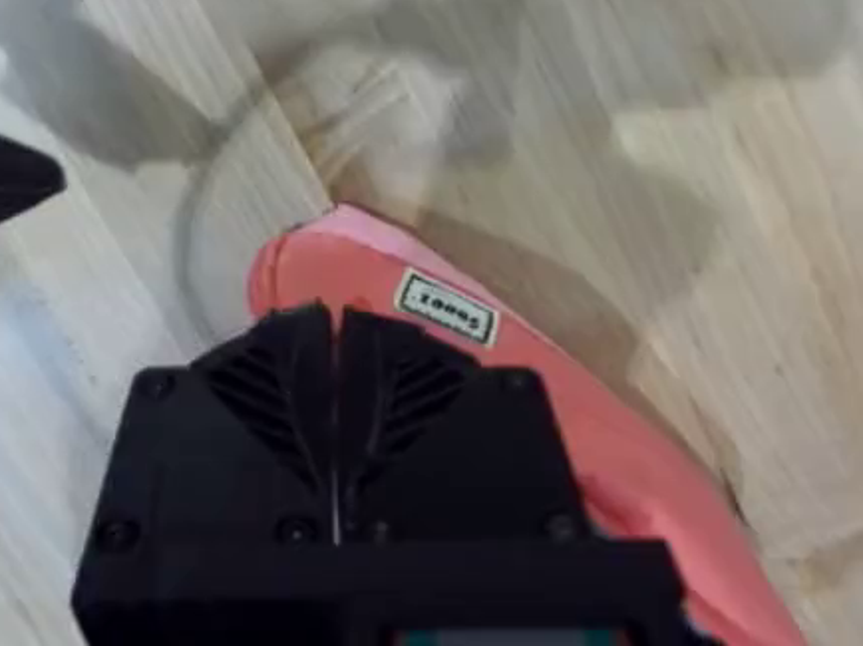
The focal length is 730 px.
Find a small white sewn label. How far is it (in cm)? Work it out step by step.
Location: (430, 299)
Edges: (399, 286), (498, 329)
Size in the image = √((498 - 399)² + (329 - 286)²) = 108 px
Physical size ≈ 3.7 cm
Distance = focal length · physical size / size in the image = 730 · 3.7 / 108 = 25.0 cm
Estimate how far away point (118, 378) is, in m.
0.33
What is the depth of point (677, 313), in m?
0.28
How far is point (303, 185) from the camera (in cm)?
29.1
